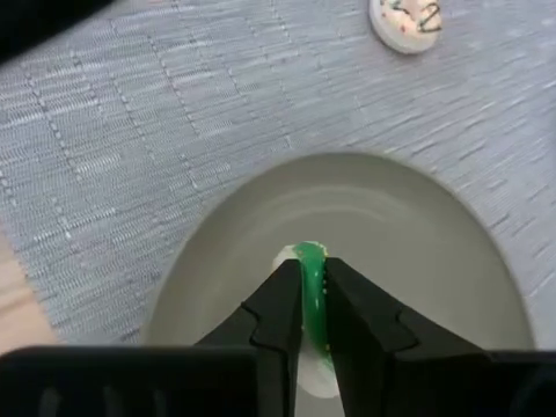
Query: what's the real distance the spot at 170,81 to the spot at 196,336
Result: Just about 11.7 centimetres.
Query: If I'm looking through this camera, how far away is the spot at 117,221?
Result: Around 15.5 centimetres.
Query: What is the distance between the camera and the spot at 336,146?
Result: Around 20.8 centimetres.
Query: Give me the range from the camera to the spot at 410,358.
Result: That's 5.4 centimetres.
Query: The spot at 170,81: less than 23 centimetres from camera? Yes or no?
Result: yes
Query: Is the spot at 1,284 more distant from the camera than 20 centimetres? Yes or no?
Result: no
